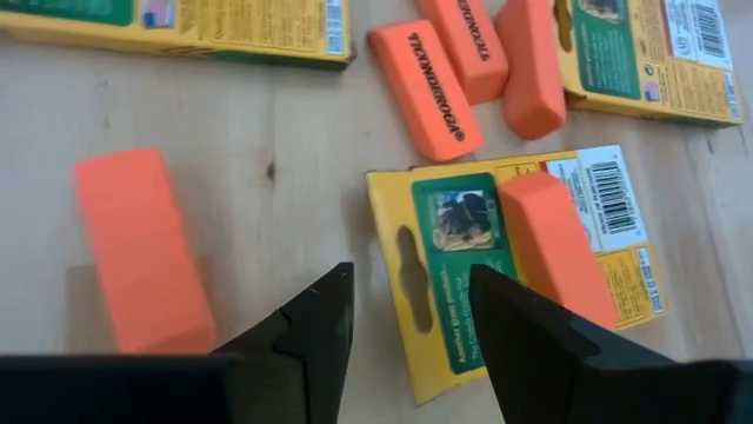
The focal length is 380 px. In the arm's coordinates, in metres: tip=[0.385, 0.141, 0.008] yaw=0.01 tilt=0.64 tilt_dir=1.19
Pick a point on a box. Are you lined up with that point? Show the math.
Box: at (435, 201)
Going straight down, the gripper lands at: (403, 281)
Error right in the image ≈ 0.011 m
Error up in the image ≈ 0.026 m
Image right, in the arm's axes = (cos(yaw), sin(yaw)) = (cos(0.01), sin(0.01)) = (1.000, 0.010)
Image up, in the arm's axes = (-sin(yaw), cos(yaw)) = (-0.010, 1.000)
Move = error right * image right + error up * image up = 0.011 * (1.000, 0.010) + 0.026 * (-0.010, 1.000) = (0.011, 0.026) m
New position = tip + move = (0.385, 0.141) + (0.011, 0.026) = (0.396, 0.167) m
Length of the move = sqrt(0.011^2 + 0.026^2) = 0.028 m
Lined up (within 0.02 m)? 0.028 >= 0.02, so no
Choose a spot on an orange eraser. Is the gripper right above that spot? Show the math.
Orange eraser: at (155, 298)
Going straight down, the gripper lands at: (403, 281)
Error right in the image ≈ -0.068 m
Error up in the image ≈ -0.006 m
Image right, in the arm's axes = (cos(yaw), sin(yaw)) = (cos(0.01), sin(0.01)) = (1.000, 0.010)
Image up, in the arm's axes = (-sin(yaw), cos(yaw)) = (-0.010, 1.000)
Move = error right * image right + error up * image up = -0.068 * (1.000, 0.010) + (-0.006) * (-0.010, 1.000) = (-0.068, -0.007) m
New position = tip + move = (0.385, 0.141) + (-0.068, -0.007) = (0.317, 0.134) m
Length of the move = sqrt((-0.068)^2 + (-0.007)^2) = 0.068 m
Lined up (within 0.02 m)? 0.068 >= 0.02, so no
